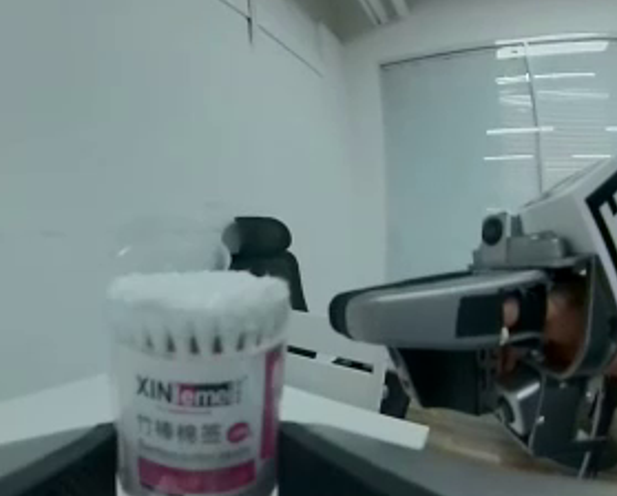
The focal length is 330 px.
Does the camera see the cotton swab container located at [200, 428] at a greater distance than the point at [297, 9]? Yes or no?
no
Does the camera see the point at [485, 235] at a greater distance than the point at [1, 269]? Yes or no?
no
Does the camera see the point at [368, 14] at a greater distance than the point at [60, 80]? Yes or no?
yes
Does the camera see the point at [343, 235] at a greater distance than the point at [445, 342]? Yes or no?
yes
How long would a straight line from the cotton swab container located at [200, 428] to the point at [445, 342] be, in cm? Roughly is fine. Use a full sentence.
The real-world distance between the cotton swab container located at [200, 428] and the point at [445, 342] is approximately 11 cm.
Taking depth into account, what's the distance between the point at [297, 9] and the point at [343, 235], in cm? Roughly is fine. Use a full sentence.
The point at [343, 235] lies at a distance from the point at [297, 9] of about 160 cm.
